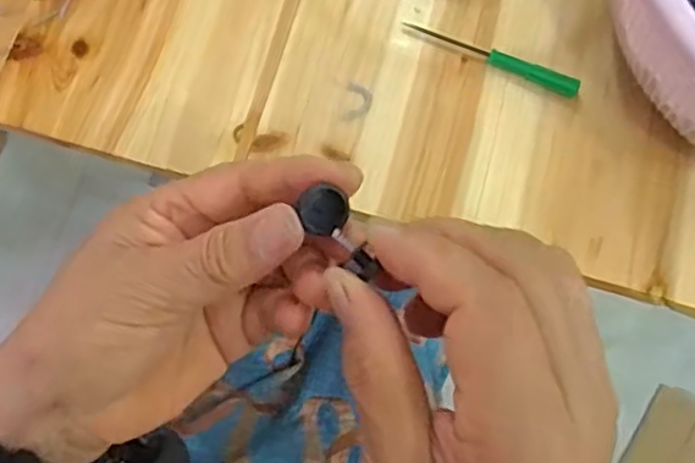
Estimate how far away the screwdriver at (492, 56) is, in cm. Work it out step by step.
Opposite edges: (402, 24), (579, 91)
Actual size across the view ≈ 10.1 cm
Apparent size = √((579 - 402)² + (91 - 24)²) = 189 px
Focal length ≈ 710 px
Distance = focal length × actual size / apparent size = 710 × 10.1 / 189 = 37.9 cm
